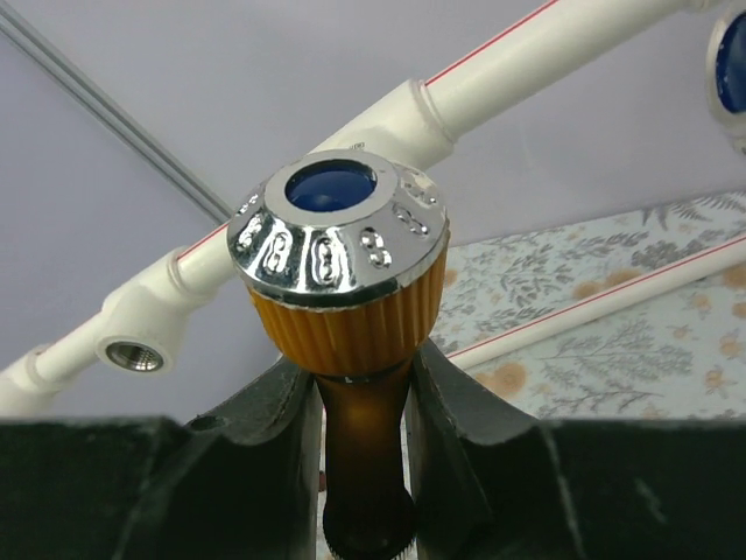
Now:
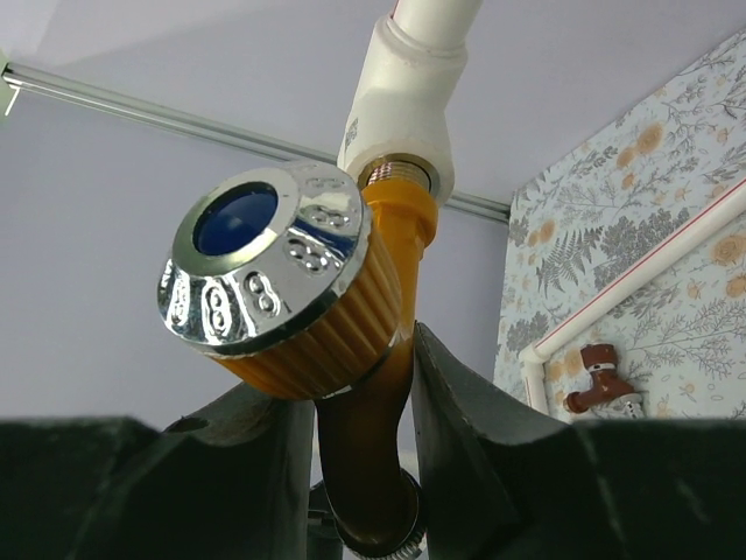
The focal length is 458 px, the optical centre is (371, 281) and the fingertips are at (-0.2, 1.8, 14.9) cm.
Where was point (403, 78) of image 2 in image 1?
[413, 136]
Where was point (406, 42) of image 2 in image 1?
[431, 110]
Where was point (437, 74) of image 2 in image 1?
[438, 147]
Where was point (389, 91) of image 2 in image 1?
[396, 138]
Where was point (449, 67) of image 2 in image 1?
[446, 147]
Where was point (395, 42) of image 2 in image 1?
[423, 105]
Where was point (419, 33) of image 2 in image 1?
[445, 110]
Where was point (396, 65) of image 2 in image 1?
[414, 123]
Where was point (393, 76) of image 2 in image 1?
[405, 129]
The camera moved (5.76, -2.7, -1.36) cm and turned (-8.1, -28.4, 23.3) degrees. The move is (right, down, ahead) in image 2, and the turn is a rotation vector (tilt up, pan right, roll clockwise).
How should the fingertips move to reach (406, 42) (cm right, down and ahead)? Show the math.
Match in image 1: (431, 110)
Lens distortion: small
Corrected for the turn = (431, 110) rotated by (8.1, 28.4, -23.3) degrees = (592, -73)
Shift in x = 592 - 406 = 186 px
Pixels from centre = 592 - 371 = 221 px
Depth = (focal length × move right - pixels from centre × move ahead) / shift = (458 × 5.76 - 221 × (-1.36)) / 186 = (2638.08 - (-300.56)) / 186 = 2938.64 / 186 = 15.8 cm
Right of the camera = (x - centre x) × depth / focal length = (406 - 371) × 15.8 / 458 = 1.2 cm
Down from the camera = (y - centre y) × depth / focal length = (42 - 281) × 15.8 / 458 = -8.2 cm
Offset = (right, down, depth) - fingertips = (1.2, -8.2, 15.8) - (-0.2, 1.8, 14.9) = (1.4, -10.0, 0.9) cm
If I closed now, would that point be between the fingertips? no
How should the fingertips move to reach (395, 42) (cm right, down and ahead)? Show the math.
Match in image 1: (423, 105)
Lens distortion: small
Corrected for the turn = (423, 105) rotated by (8.1, 28.4, -23.3) degrees = (580, -71)
Shift in x = 580 - 395 = 185 px
Pixels from centre = 580 - 371 = 209 px
Depth = (focal length × move right - pixels from centre × move ahead) / shift = (458 × 5.76 - 209 × (-1.36)) / 185 = (2638.08 - (-284.24)) / 185 = 2922.32 / 185 = 15.8 cm
Right of the camera = (x - centre x) × depth / focal length = (395 - 371) × 15.8 / 458 = 0.8 cm
Down from the camera = (y - centre y) × depth / focal length = (42 - 281) × 15.8 / 458 = -8.2 cm
Offset = (right, down, depth) - fingertips = (0.8, -8.2, 15.8) - (-0.2, 1.8, 14.9) = (1.0, -10.0, 0.9) cm
If I closed now, would that point be between the fingertips? no
